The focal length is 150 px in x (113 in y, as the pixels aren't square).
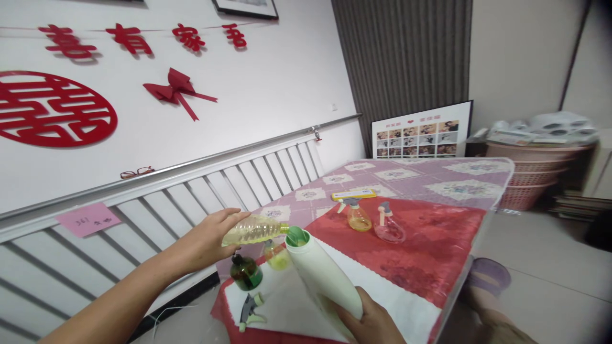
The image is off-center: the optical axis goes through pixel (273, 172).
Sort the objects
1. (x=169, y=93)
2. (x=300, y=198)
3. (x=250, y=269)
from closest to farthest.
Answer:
(x=250, y=269)
(x=169, y=93)
(x=300, y=198)

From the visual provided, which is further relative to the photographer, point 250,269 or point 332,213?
point 332,213

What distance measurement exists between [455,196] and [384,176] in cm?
35.2

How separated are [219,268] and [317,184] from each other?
2.800 ft

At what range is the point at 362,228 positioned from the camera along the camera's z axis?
1.850 feet

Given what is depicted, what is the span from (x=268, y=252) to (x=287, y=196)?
1.903ft

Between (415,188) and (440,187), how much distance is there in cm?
9.0

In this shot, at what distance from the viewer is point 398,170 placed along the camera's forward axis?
3.172 ft

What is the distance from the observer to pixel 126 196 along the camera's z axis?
2.228 ft

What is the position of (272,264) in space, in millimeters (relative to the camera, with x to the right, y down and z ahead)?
(-2, 421, 519)

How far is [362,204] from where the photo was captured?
72.1cm

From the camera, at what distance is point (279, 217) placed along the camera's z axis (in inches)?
32.75

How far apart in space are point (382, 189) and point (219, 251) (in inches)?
35.20

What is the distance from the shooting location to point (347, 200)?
535 mm

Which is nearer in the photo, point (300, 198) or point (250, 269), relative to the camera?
point (250, 269)

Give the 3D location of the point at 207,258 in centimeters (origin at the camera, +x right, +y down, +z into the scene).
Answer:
(-9.6, 16.7, 22.1)

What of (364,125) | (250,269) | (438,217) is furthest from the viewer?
(364,125)

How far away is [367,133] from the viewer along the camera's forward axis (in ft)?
4.981

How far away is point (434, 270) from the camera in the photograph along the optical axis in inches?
14.78

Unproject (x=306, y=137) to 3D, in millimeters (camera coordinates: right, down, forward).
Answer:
(259, -359, 1171)

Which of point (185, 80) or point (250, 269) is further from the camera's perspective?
point (185, 80)

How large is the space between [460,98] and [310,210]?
135.5 cm

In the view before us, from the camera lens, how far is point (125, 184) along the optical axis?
2.236 feet
